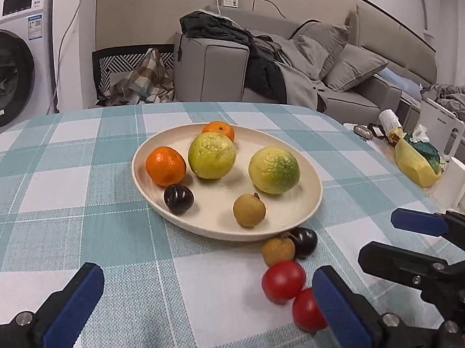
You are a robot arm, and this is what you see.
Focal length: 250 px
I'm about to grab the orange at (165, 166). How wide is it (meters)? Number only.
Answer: 0.049
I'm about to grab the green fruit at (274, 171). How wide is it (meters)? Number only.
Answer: 0.061
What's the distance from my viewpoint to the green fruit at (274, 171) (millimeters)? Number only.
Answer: 286
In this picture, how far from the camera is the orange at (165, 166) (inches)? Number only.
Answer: 11.3
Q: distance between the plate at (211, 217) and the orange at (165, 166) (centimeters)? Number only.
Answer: 7.9
